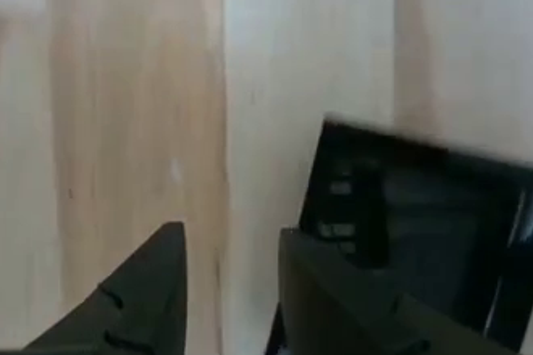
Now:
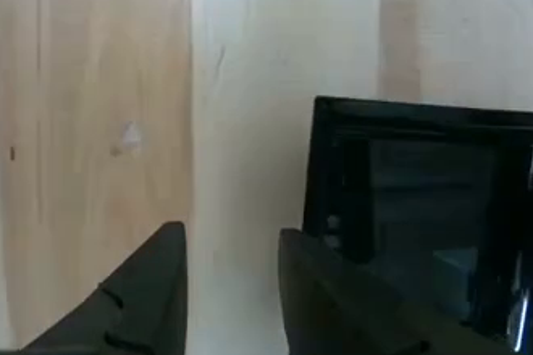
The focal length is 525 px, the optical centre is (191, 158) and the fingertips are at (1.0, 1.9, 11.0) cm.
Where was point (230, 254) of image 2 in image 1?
[262, 275]
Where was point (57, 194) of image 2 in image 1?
[108, 227]
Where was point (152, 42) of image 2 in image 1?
[190, 91]
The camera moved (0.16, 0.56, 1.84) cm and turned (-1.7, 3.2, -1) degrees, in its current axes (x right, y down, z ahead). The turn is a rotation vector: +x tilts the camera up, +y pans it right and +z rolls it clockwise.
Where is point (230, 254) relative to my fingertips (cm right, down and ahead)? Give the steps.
Match in image 1: (262, 275)
Lens distortion: small
Corrected for the turn = (262, 275) rotated by (1.7, -3.2, 1) degrees = (230, 259)
Parallax in y = 259 - 254 = 5 px, too small to triangulate
Depth ≈ 14.6 cm
Right of the camera = (x - centre x) * depth / focal length = (230 - 191) * 14.6 / 525 = 1.1 cm
Down from the camera = (y - centre y) * depth / focal length = (254 - 158) * 14.6 / 525 = 2.7 cm
Offset = (right, down, depth) - fingertips = (1.1, 2.7, 14.6) - (1.0, 1.9, 11.0) = (0.1, 0.8, 3.6) cm
If I closed now, would that point be between the fingertips? no
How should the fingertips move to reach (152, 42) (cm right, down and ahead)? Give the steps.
Match in image 1: (190, 91)
Lens distortion: small
Corrected for the turn = (190, 91) rotated by (1.7, -3.2, 1) degrees = (162, 75)
Parallax in y = 75 - 42 = 33 px
Pixels from centre = 75 - 158 = -83 px
Depth = (focal length * move down - pixels from centre * move ahead) / parallax = (525 * 0.56 - (-83) * 1.84) / 33 = (294 - (-152.72)) / 33 = 446.72 / 33 = 13.5 cm
Right of the camera = (x - centre x) * depth / focal length = (152 - 191) * 13.5 / 525 = -1.0 cm
Down from the camera = (y - centre y) * depth / focal length = (42 - 158) * 13.5 / 525 = -3.0 cm
Offset = (right, down, depth) - fingertips = (-1.0, -3.0, 13.5) - (1.0, 1.9, 11.0) = (-2.0, -4.9, 2.5) cm
If I closed now, would that point be between the fingertips? no
